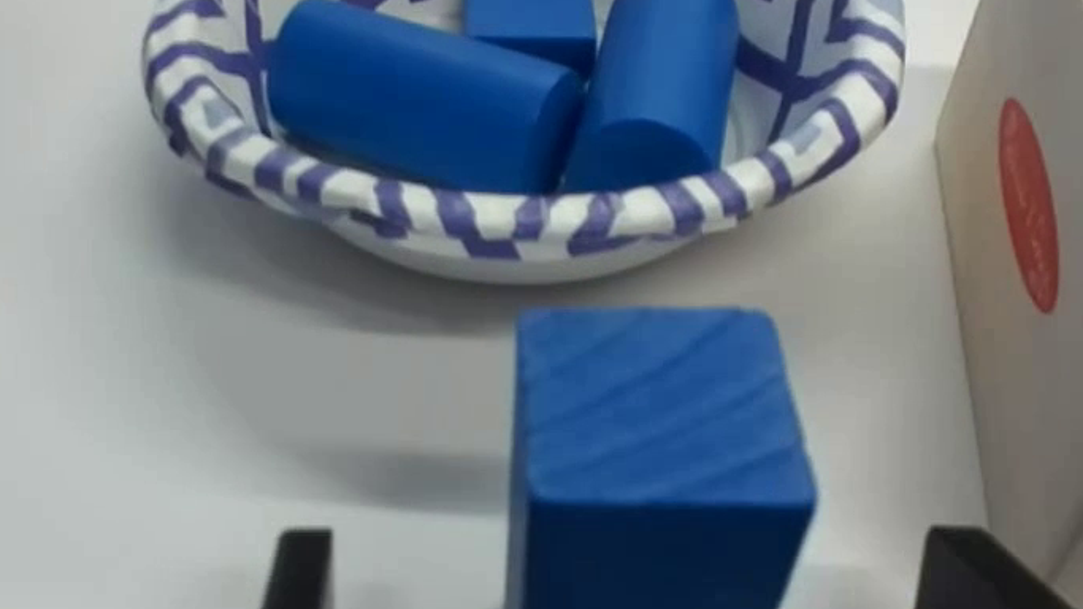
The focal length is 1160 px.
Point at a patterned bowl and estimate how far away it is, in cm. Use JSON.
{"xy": [478, 214], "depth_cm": 19.0}
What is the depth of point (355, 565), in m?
0.19
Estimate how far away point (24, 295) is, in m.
0.24
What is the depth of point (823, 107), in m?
0.21
